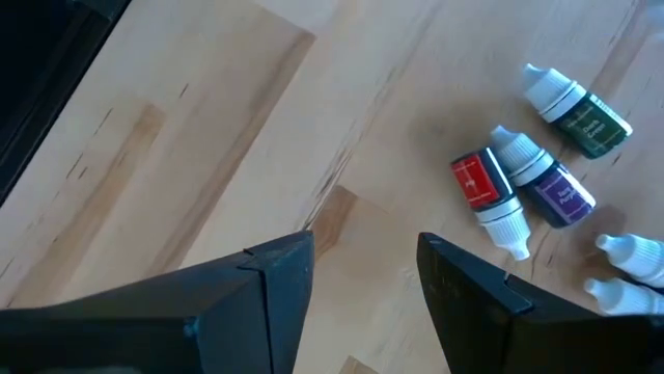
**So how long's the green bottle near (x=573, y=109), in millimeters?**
~48 mm

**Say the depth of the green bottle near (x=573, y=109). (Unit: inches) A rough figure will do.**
~5 in

